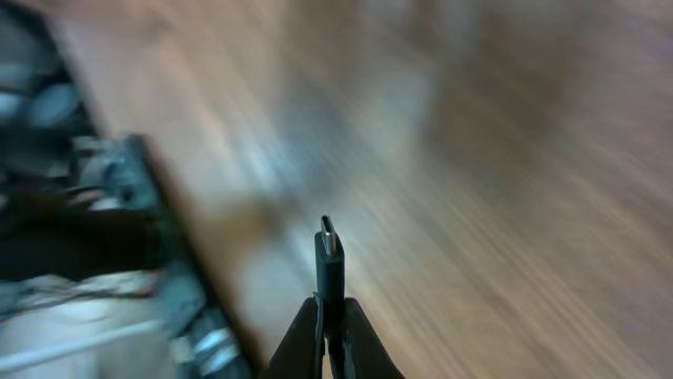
Prompt: What's the range from the camera to the surface at x=568, y=323? No need to be exact.
Response: Approximately 182 mm.

Prompt: What's the range from the camera to the charger at pixel x=328, y=253? No need to be exact.
Response: Approximately 87 mm.

Prompt: What's the range from the camera to the surface at x=531, y=78? No need to be exact.
Response: Approximately 200 mm.

Prompt: What's the range from the camera to the surface at x=233, y=276? No need to be exact.
Response: Approximately 321 mm.

Prompt: What's the range from the camera to the surface at x=140, y=100? No need to be exact.
Response: Approximately 435 mm.

Prompt: What's the range from the camera to the surface at x=189, y=327? No need to be exact.
Response: Approximately 306 mm.

Prompt: Give me the depth of the surface at x=334, y=197. No need to be exact.
Response: Approximately 267 mm.

Prompt: Estimate the camera's range to the surface at x=518, y=63. No need to be exact.
Response: Approximately 204 mm.

